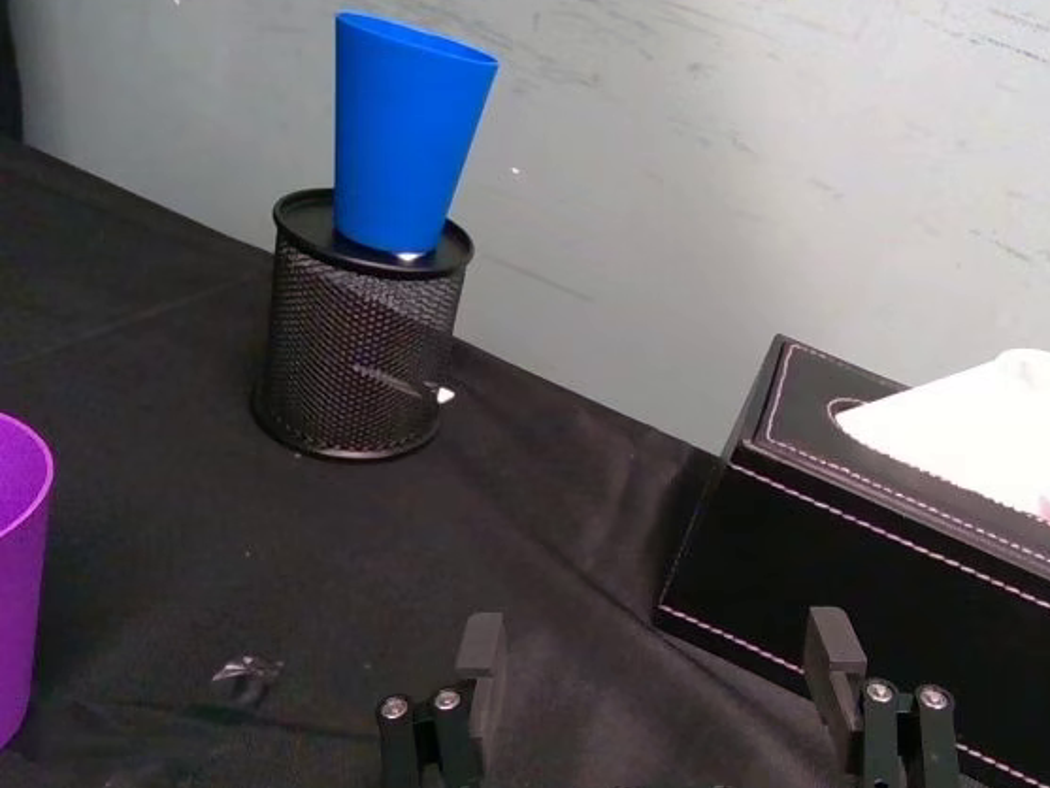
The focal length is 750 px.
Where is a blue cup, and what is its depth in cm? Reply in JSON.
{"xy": [402, 131], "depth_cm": 27.5}
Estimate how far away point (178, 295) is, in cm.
40.9
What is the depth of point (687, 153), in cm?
63.0
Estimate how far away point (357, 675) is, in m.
0.241
